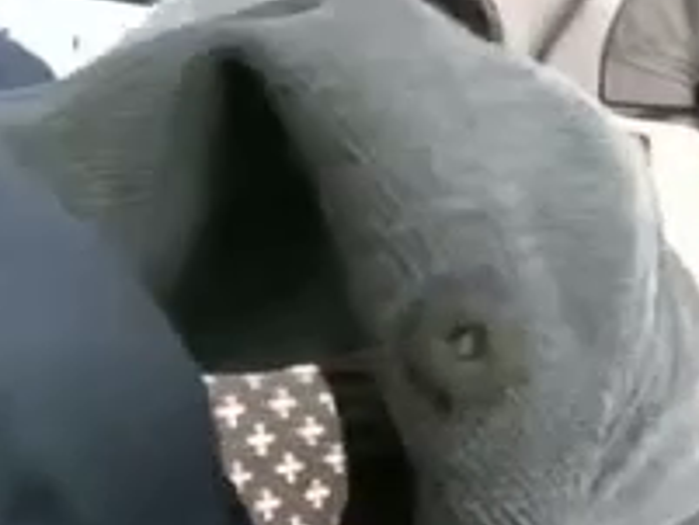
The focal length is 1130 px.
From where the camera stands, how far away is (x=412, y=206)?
97 mm

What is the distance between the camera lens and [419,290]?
0.095 meters

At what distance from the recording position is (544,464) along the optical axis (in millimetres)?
93

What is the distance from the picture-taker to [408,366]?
3.74 inches

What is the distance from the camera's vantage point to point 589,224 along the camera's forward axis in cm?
10.4

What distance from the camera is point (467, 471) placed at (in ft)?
0.305

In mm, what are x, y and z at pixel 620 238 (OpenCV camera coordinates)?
(25, -2, 105)

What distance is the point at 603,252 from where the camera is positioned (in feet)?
0.339

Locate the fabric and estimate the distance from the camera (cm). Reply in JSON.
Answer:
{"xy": [464, 300], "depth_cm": 9.5}

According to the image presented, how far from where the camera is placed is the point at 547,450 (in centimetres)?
9.3
